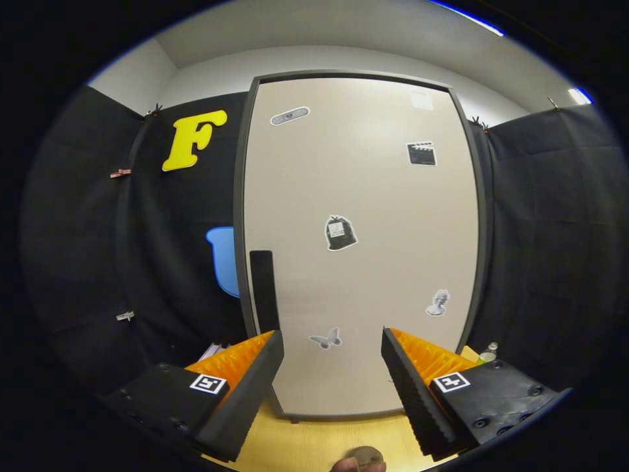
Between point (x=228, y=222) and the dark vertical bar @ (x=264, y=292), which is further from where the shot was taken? point (x=228, y=222)
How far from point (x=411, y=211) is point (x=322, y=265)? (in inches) 6
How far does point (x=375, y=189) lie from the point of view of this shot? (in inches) 11
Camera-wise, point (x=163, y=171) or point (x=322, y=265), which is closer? point (x=322, y=265)
